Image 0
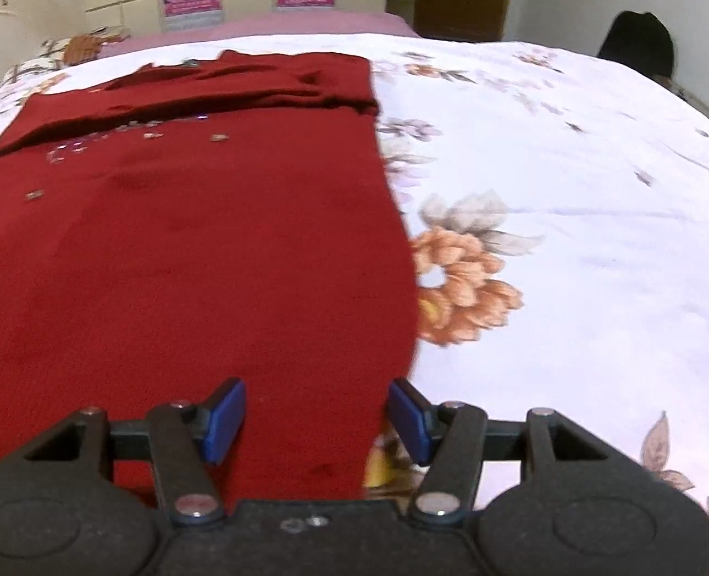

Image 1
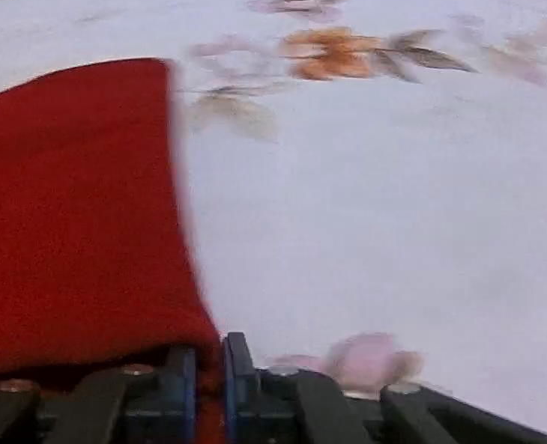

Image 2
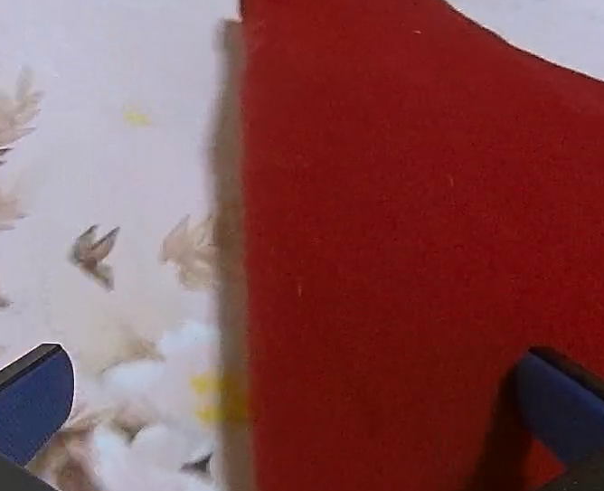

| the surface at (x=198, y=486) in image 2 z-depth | 16 cm |
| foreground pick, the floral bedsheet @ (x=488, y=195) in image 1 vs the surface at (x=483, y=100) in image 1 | the floral bedsheet @ (x=488, y=195) in image 1 |
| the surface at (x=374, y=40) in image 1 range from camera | 27 cm |
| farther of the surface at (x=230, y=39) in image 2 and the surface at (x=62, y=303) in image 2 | the surface at (x=230, y=39) in image 2 |
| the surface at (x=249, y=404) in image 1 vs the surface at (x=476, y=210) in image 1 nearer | the surface at (x=249, y=404) in image 1 |
